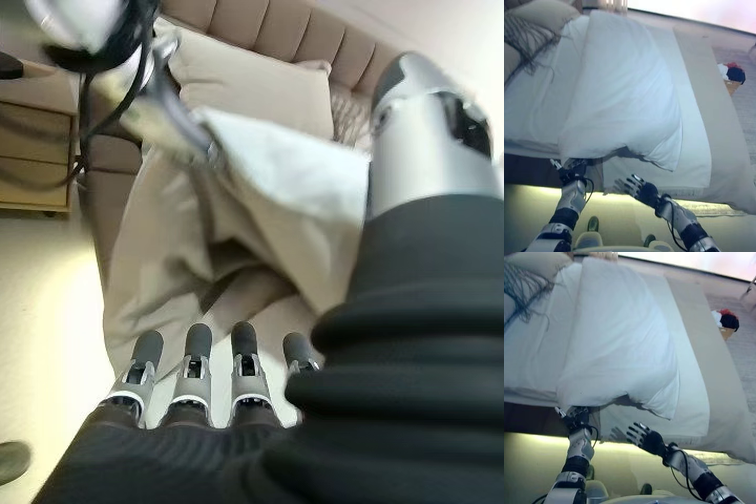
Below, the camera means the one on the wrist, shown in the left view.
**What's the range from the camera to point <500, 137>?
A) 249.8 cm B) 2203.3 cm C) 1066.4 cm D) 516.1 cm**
A

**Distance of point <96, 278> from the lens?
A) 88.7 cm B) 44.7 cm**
A

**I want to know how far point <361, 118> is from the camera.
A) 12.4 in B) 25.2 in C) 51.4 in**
C

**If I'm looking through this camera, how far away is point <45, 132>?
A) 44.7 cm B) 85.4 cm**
B

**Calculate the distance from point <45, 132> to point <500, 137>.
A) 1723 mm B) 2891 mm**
B

